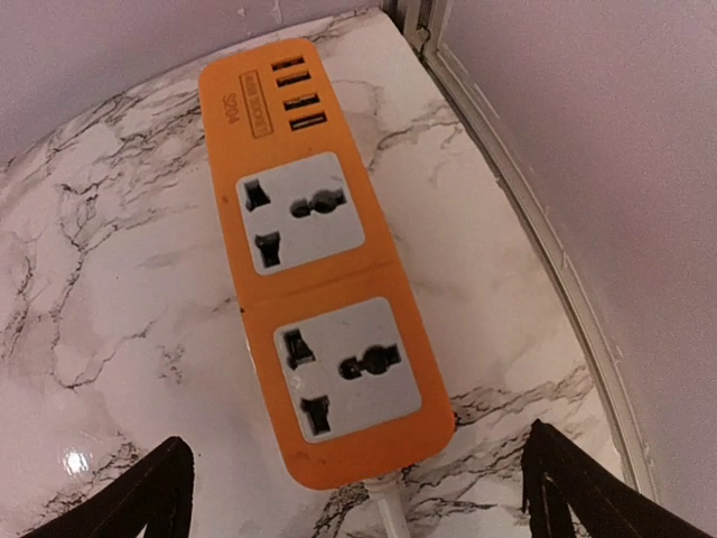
(1) Do you know how wide the orange power strip is, in inches?
Solution: 1.9 in
